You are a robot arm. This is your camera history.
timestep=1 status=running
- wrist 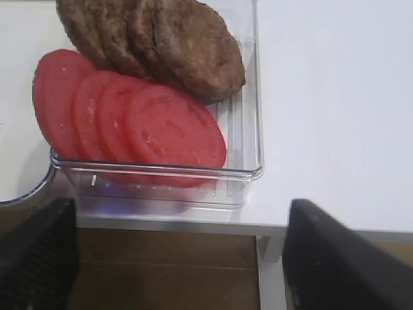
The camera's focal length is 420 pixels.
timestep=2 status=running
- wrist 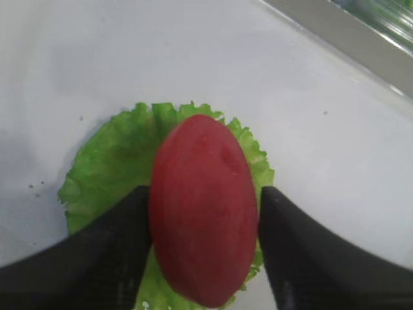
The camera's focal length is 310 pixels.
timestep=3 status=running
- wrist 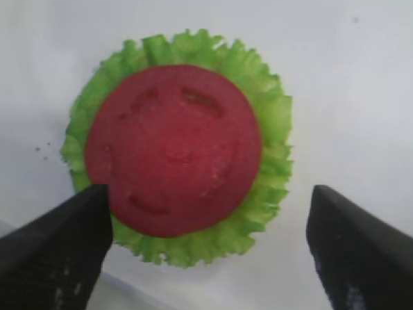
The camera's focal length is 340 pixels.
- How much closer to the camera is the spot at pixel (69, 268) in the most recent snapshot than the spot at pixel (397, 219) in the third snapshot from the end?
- 0.205 m
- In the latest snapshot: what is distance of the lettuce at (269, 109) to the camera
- 0.163 m
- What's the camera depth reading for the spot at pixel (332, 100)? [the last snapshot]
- 0.183 m
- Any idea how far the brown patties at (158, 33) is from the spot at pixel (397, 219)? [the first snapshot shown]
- 0.208 m
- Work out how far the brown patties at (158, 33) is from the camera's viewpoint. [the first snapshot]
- 0.301 m
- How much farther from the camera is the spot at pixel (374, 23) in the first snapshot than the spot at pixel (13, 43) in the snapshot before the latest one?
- 0.223 m
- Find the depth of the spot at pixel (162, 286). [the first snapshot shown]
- 0.989 m
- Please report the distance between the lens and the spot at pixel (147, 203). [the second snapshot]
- 0.109 m
